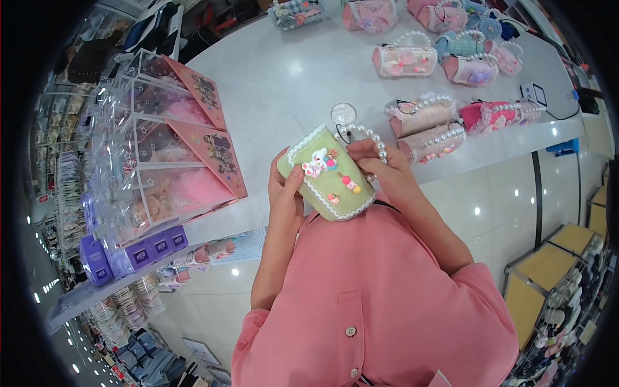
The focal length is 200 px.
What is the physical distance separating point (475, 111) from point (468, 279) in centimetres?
38.2

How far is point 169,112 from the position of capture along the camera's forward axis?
0.29m

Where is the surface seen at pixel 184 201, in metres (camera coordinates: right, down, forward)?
(-0.258, -0.010, 0.310)

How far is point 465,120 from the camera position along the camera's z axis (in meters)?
0.38

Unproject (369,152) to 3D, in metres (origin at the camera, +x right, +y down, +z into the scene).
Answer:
(0.080, -0.089, 0.312)

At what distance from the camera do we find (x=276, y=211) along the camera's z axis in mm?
309

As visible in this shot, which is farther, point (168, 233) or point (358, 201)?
point (168, 233)

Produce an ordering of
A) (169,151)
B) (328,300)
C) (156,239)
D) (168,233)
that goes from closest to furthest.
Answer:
(328,300), (169,151), (156,239), (168,233)

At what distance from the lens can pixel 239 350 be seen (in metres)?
0.21

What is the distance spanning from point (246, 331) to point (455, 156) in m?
0.62

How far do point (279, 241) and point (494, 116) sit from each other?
1.781 feet

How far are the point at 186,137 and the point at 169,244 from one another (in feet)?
1.26

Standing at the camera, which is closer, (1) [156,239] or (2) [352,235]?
(2) [352,235]

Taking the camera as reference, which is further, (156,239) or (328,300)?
(156,239)

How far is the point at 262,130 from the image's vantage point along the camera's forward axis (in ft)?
1.59

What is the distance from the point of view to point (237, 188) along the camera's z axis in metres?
0.47

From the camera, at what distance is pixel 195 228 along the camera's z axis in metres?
0.58

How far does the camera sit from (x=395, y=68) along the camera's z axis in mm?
345

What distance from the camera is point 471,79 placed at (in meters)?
0.32

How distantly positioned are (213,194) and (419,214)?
0.41 metres

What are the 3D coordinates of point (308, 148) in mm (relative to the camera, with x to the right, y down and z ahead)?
(-17, -83, 274)

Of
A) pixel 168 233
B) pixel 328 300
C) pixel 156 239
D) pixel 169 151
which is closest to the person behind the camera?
pixel 328 300

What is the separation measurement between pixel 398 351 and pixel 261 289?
11.77 inches
